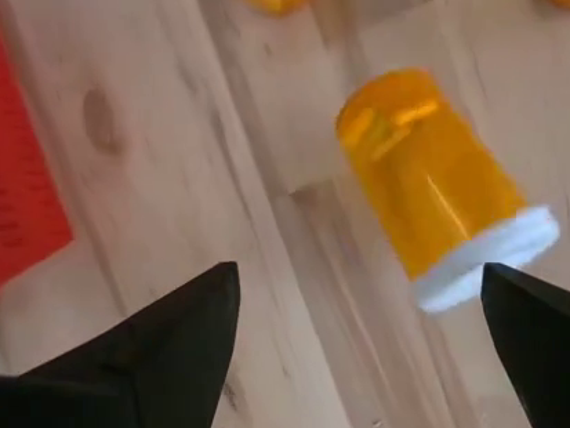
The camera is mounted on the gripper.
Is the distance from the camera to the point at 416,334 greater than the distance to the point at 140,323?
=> Yes
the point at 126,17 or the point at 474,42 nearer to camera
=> The point at 474,42
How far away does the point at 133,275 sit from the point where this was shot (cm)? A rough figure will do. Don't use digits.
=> Twenty-two centimetres
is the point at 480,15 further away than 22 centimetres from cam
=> No
